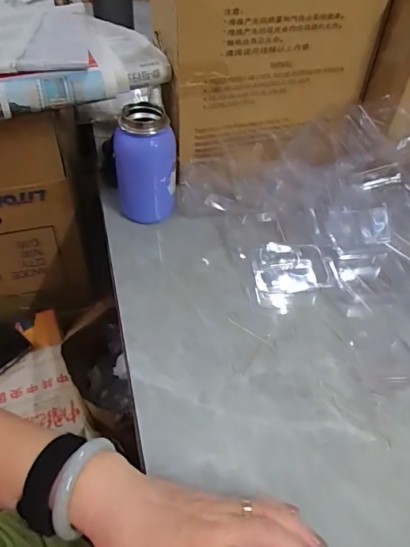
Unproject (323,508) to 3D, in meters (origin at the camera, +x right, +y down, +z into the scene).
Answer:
(0.097, 0.191, 0.363)

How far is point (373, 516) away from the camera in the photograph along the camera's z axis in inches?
14.18

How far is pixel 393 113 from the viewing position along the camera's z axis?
585 millimetres

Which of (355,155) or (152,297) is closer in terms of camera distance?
(152,297)

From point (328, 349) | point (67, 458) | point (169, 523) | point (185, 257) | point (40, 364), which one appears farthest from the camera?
point (40, 364)

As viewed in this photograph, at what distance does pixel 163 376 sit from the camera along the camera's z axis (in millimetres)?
431

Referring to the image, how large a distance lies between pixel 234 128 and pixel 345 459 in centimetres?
43.3

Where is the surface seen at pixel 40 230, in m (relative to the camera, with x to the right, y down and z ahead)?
(-0.272, -0.071, 0.718)

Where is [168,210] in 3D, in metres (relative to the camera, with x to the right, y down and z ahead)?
(-0.049, -0.085, 0.577)

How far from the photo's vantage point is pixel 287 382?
438 millimetres

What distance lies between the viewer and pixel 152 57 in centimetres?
54.2

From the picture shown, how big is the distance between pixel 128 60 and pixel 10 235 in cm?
35.0

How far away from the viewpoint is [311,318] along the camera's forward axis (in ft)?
1.622

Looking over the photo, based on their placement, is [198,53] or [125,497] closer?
[125,497]

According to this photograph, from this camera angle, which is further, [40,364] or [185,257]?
[40,364]

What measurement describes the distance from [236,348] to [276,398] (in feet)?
0.214

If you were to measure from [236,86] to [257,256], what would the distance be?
0.226 meters

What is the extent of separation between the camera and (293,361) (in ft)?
1.484

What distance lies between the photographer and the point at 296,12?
50.5 cm

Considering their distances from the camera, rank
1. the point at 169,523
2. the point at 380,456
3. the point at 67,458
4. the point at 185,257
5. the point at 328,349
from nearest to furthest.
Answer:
the point at 169,523 → the point at 67,458 → the point at 380,456 → the point at 328,349 → the point at 185,257

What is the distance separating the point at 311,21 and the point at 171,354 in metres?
0.434

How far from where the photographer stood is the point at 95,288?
841 millimetres

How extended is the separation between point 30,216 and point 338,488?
57.5 cm
